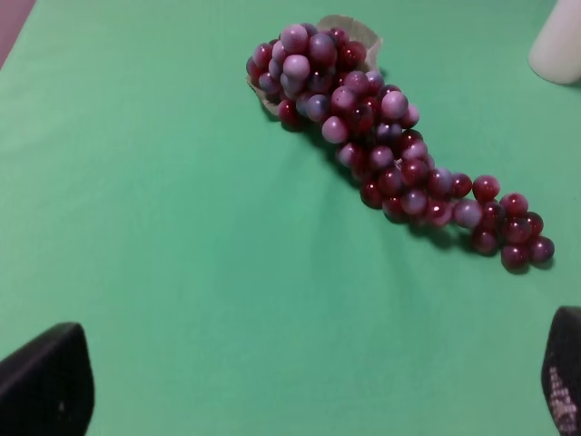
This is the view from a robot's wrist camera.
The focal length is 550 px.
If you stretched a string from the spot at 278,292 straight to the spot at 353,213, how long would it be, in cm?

Around 8.4 cm.

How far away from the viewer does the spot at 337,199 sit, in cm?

The camera is 41.0 cm from the spot at 337,199.

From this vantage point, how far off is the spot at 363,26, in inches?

Roughly 18.1 in from the viewpoint.

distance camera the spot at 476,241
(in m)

Around 0.390 m.

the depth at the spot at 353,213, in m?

Roughly 0.405 m from the viewpoint.

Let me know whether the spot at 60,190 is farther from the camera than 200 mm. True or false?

true

